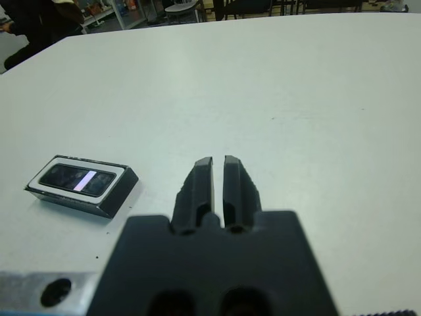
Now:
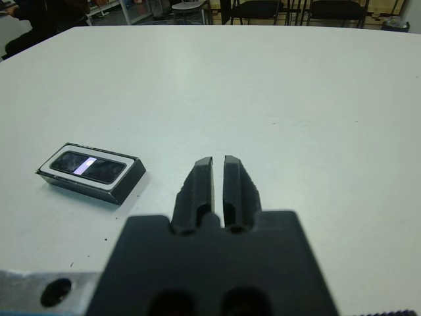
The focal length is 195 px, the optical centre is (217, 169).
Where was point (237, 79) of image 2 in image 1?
[232, 75]
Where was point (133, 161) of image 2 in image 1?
[123, 170]
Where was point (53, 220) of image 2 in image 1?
[44, 239]
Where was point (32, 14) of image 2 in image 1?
[28, 29]
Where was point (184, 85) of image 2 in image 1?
[177, 86]
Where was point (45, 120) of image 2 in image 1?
[37, 133]
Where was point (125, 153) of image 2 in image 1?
[115, 162]
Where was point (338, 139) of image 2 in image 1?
[344, 131]
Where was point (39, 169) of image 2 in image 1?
[28, 185]
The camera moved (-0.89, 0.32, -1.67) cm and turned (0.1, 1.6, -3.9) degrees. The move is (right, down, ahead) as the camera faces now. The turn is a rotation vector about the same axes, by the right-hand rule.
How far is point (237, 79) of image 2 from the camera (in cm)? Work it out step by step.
Same point in image 1: (232, 75)
Lens distortion: small
Corrected for the turn = (232, 75) rotated by (-0.1, -1.6, 3.9) degrees = (233, 77)
Disparity in x = 233 - 237 = -4 px, too small to triangulate
Depth ≈ 35.2 cm
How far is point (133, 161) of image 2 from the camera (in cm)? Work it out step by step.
Same point in image 1: (123, 170)
Lens distortion: small
Corrected for the turn = (123, 170) rotated by (-0.1, -1.6, 3.9) degrees = (116, 164)
Disparity in x = 116 - 133 = -17 px
Pixels from centre = 116 - 217 = -101 px
Depth = (focal length · move right - pixels from centre · move ahead) / disparity = (195 · (-0.89) - (-101) · (-1.67)) / (-17) = (-173.55 - 168.67) / (-17) = -342.22 / (-17) = 20.1 cm
